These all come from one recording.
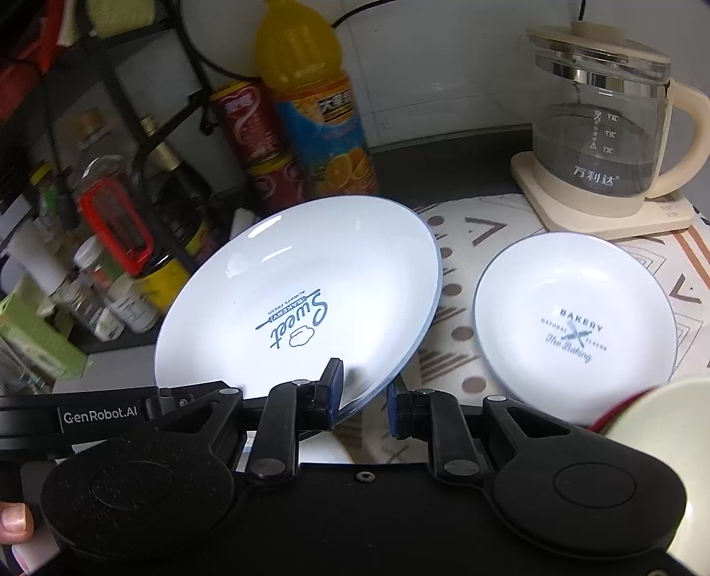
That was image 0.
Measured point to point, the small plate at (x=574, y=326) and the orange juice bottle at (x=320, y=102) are 11.8 in apart.
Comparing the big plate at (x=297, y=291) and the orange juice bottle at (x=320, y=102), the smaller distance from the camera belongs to the big plate.
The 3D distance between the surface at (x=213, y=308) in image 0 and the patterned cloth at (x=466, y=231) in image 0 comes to 9.8 in.
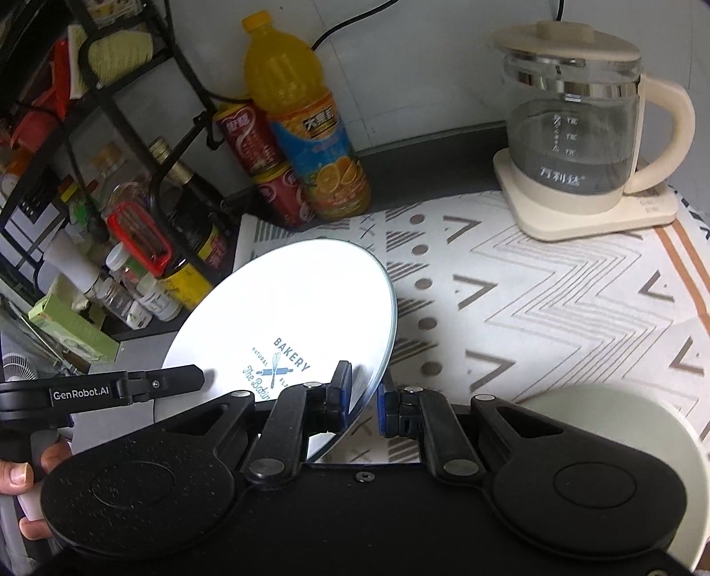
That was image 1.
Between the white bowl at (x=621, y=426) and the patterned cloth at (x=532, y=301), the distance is 5.6 in.
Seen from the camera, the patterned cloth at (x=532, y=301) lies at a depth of 11.0 in.
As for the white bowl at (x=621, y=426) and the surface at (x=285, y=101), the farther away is the surface at (x=285, y=101).
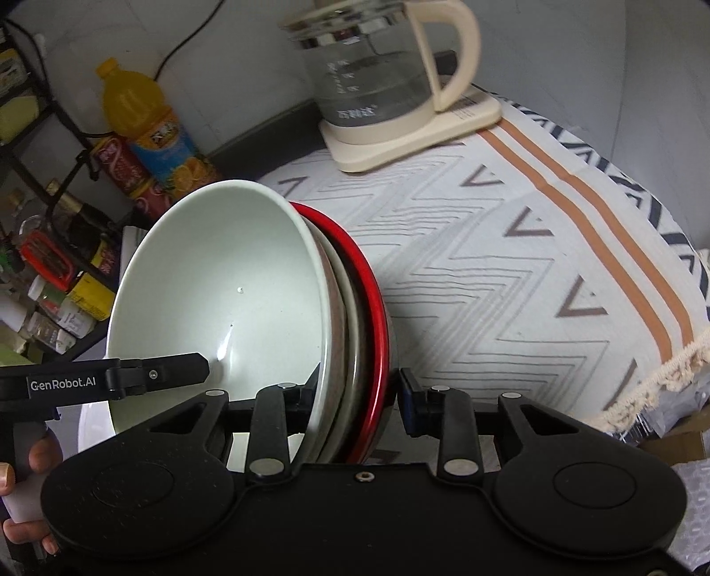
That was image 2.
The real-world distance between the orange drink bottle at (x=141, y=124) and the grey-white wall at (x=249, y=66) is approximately 7.0 in.
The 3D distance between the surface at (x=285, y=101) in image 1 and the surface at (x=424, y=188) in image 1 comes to 8.1 in.
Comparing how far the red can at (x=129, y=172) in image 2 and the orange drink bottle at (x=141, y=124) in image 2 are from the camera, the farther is the red can.
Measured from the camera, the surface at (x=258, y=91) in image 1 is 11.5 in away.
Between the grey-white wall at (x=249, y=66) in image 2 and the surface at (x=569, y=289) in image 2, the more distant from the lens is the grey-white wall at (x=249, y=66) in image 2.
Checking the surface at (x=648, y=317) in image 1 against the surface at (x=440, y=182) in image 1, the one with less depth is the surface at (x=648, y=317) in image 1.
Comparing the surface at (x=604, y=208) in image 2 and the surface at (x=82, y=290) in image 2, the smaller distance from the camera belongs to the surface at (x=604, y=208) in image 2.
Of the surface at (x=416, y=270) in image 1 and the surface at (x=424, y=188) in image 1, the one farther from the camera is the surface at (x=424, y=188) in image 1.
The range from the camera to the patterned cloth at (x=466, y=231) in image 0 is 12.8 in.
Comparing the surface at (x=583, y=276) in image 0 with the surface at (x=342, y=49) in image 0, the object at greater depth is the surface at (x=342, y=49) in image 0.
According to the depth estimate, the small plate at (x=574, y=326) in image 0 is 9.1 in from the camera.
